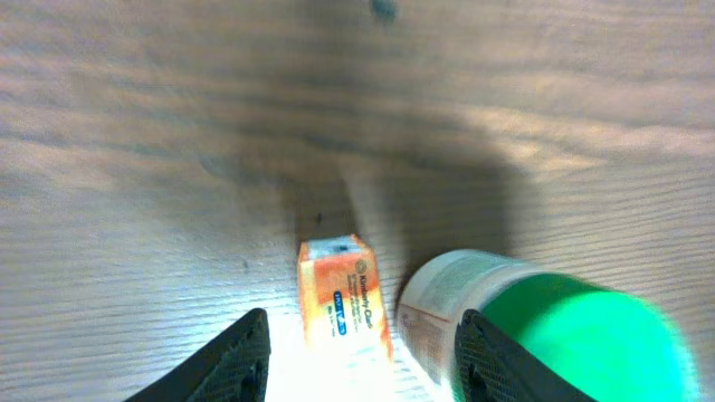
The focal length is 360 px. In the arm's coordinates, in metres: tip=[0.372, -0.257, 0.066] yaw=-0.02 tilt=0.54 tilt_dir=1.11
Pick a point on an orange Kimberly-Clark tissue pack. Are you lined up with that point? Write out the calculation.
Orange Kimberly-Clark tissue pack: at (346, 328)
Where the gripper would land: (340, 307)
Gap right in the picture ≈ 0.002 m
Gap up in the picture ≈ -0.007 m
Picture right, in the arm's axes = (cos(yaw), sin(yaw)) = (cos(-0.02), sin(-0.02)) = (1.000, -0.020)
Picture up, in the arm's axes = (-sin(yaw), cos(yaw)) = (0.020, 1.000)
Move = gap right × picture right + gap up × picture up = 0.002 × (1.000, -0.020) + (-0.007) × (0.020, 1.000) = (0.002, -0.007) m
New position = tip + move = (0.372, -0.257) + (0.002, -0.007) = (0.374, -0.264) m
Length of the move = √(0.002² + (-0.007)²) = 0.007 m
Lined up (within 0.02 m)? 0.007 < 0.02, so yes
